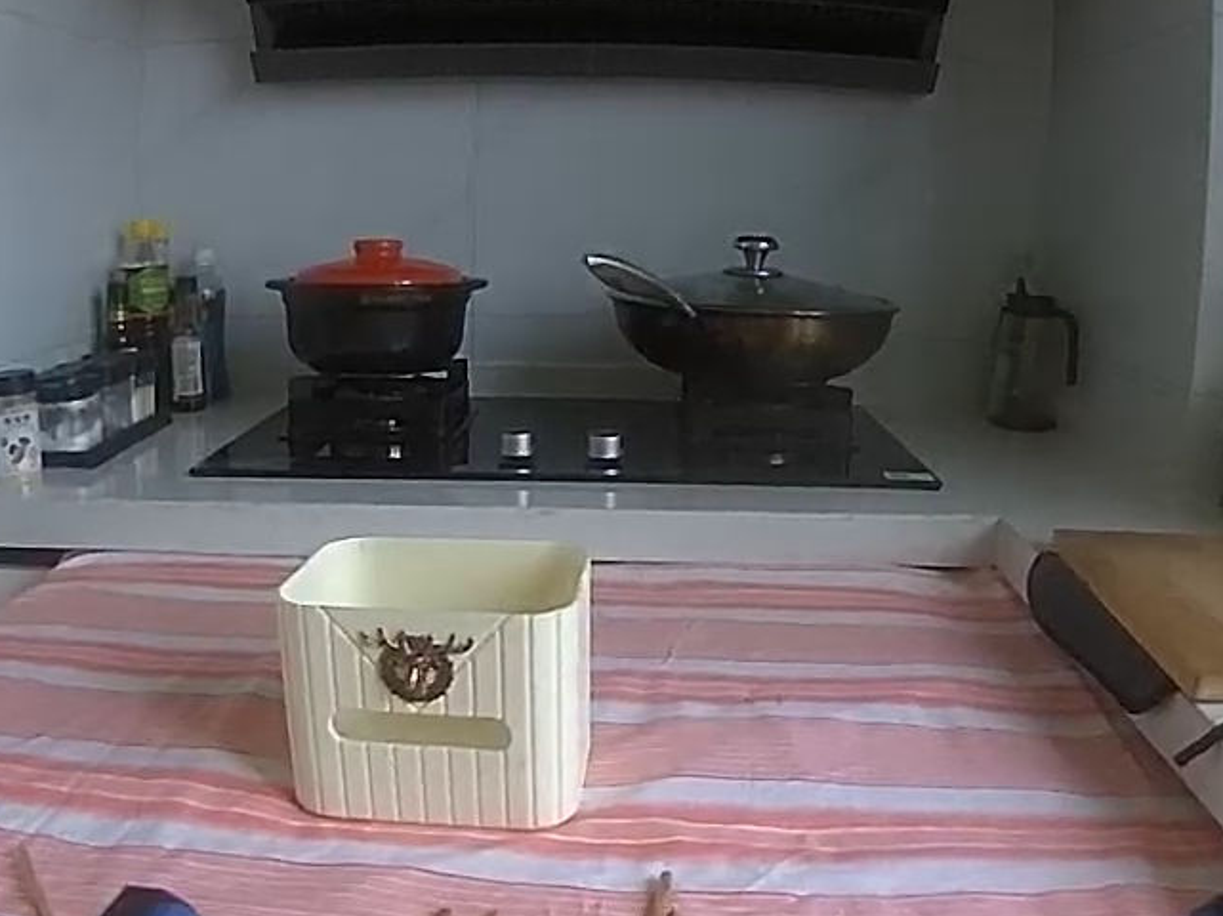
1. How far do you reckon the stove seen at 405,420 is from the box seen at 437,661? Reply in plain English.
Looks like 28.7 inches.
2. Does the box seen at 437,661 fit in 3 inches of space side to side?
no
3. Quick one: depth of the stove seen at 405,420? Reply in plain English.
49.8 inches.
